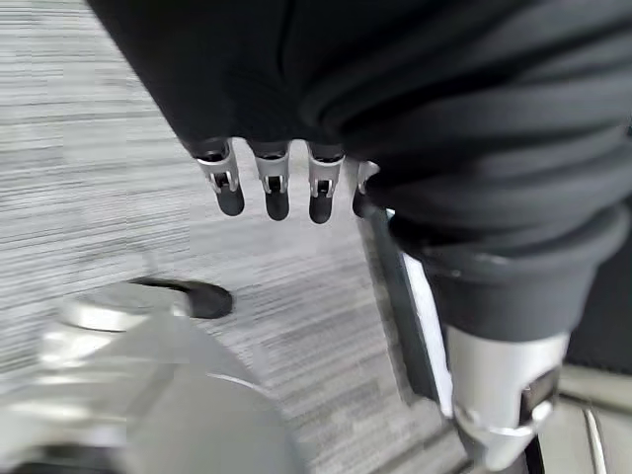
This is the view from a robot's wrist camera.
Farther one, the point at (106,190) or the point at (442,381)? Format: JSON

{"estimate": "point at (442,381)"}

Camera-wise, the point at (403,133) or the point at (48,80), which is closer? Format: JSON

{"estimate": "point at (403,133)"}

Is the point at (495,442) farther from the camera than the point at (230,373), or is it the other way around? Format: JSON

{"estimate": "point at (230,373)"}

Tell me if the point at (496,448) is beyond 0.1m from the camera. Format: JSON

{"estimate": false}

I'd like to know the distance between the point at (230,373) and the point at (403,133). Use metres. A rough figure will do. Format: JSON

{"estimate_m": 0.17}

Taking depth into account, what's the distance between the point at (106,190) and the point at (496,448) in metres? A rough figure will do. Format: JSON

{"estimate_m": 0.61}

